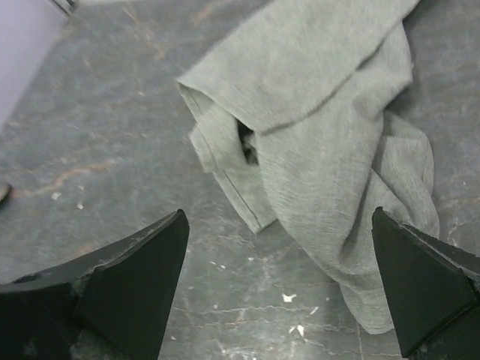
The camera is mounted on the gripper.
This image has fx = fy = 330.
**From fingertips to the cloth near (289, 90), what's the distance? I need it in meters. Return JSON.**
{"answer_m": 0.176}

